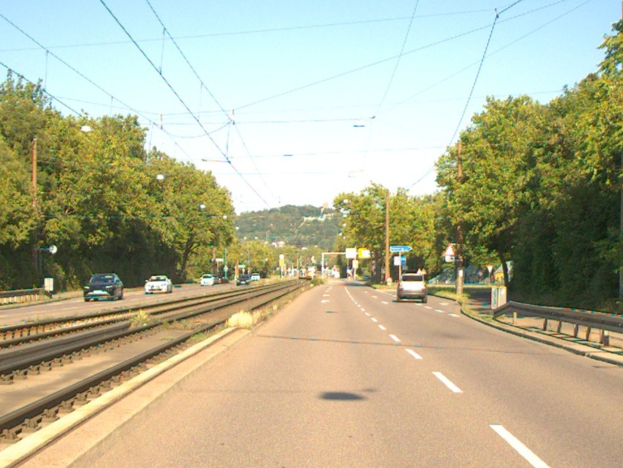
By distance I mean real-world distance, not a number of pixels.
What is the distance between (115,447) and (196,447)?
677 mm

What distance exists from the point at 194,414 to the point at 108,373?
541 centimetres

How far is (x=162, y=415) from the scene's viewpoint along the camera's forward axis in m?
11.3

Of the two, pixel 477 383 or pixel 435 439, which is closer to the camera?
pixel 435 439

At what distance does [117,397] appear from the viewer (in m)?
12.0

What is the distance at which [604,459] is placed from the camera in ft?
29.5

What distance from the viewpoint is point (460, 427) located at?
10747 mm

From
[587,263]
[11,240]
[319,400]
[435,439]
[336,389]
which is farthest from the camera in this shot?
[11,240]

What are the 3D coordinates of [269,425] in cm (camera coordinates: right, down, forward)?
(-41, 178, 1075)

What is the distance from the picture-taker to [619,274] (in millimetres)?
38774

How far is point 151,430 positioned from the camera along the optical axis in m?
10.3

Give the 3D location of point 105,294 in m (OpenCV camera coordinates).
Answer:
(-12.58, 3.52, 68.05)

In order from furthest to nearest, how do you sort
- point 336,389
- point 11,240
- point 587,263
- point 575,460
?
1. point 11,240
2. point 587,263
3. point 336,389
4. point 575,460

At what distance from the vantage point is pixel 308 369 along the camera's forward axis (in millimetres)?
17130

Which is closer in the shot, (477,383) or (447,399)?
(447,399)

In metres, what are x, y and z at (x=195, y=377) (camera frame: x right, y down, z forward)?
(-1.54, 1.82, 14.74)

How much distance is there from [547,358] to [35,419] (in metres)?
12.8

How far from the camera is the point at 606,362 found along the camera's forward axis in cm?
2003

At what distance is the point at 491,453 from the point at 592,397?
506 cm

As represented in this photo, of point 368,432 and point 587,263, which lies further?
point 587,263

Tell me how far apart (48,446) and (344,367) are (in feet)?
30.7

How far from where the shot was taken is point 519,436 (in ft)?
33.7

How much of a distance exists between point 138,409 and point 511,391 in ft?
18.7
